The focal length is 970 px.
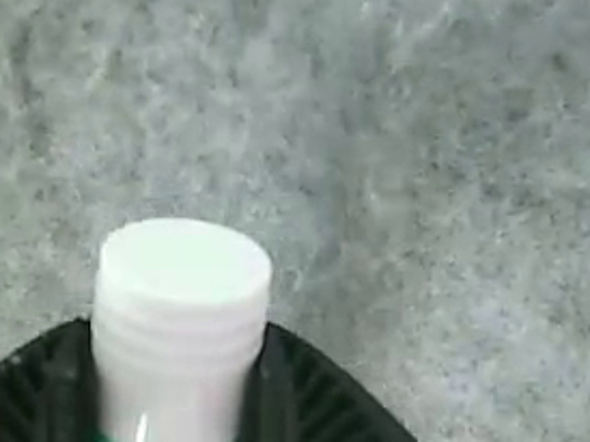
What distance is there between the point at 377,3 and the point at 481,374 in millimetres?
76

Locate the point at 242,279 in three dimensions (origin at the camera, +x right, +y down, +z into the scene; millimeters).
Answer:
(-7, 7, 124)

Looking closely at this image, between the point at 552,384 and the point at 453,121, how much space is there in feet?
0.19

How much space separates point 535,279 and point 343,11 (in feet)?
0.21

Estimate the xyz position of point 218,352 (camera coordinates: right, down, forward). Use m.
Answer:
(-0.010, 0.016, 0.121)

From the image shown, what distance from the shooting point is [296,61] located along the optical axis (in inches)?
7.12

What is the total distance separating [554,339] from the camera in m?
0.20

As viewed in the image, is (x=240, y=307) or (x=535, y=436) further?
(x=535, y=436)

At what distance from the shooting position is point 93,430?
124 mm

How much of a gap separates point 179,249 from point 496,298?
0.09 meters

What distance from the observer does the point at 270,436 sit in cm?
12.2

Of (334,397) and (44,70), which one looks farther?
(44,70)

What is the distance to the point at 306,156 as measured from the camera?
0.18 metres

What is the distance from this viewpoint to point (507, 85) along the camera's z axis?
0.605ft

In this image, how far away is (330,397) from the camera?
0.389ft

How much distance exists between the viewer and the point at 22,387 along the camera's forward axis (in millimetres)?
116

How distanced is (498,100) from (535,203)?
0.84 inches

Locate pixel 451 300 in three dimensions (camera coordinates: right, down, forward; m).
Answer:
(0.030, 0.016, 0.193)

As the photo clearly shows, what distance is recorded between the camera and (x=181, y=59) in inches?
7.07

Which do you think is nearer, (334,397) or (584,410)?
(334,397)

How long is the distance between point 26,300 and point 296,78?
0.223 ft
